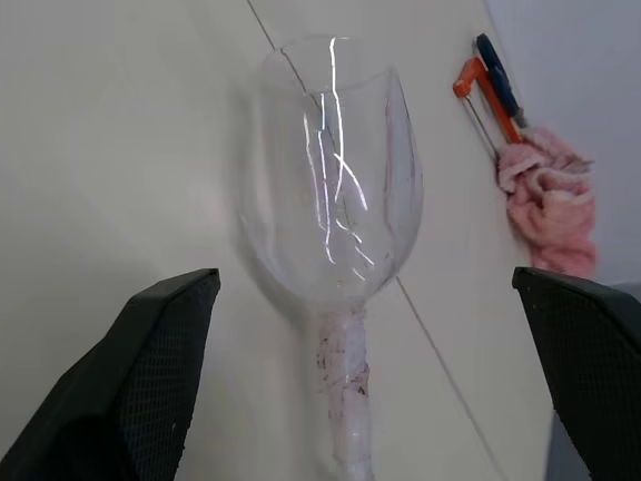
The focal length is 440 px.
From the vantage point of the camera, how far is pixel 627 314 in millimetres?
70

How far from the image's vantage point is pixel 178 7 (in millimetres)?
172

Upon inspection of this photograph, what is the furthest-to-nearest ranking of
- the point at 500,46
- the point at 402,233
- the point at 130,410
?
1. the point at 500,46
2. the point at 402,233
3. the point at 130,410

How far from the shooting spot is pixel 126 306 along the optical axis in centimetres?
7.4

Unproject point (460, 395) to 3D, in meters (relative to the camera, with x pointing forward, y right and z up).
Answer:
(0.288, 0.092, -0.102)

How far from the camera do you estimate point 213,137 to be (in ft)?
0.568

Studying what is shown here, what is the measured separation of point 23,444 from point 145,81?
0.132m

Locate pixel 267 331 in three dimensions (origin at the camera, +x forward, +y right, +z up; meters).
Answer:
(0.174, -0.021, -0.036)

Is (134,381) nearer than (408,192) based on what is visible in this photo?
Yes

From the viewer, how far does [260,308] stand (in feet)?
0.571

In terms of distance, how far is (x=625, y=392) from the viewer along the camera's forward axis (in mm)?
65

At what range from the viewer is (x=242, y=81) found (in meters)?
0.190

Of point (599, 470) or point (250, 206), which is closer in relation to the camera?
point (599, 470)

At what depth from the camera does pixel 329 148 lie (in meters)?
0.159

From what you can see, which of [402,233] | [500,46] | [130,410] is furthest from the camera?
[500,46]

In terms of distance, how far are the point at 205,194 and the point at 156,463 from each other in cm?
11.2

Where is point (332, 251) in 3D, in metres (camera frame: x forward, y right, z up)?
(0.152, 0.004, -0.004)

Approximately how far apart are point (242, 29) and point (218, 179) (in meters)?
0.076

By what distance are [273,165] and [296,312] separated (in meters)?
0.063

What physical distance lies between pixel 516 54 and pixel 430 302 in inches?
15.52

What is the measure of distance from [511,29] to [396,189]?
0.466 m

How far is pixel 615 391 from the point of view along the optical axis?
0.067 meters

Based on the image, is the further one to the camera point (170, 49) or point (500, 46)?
point (500, 46)
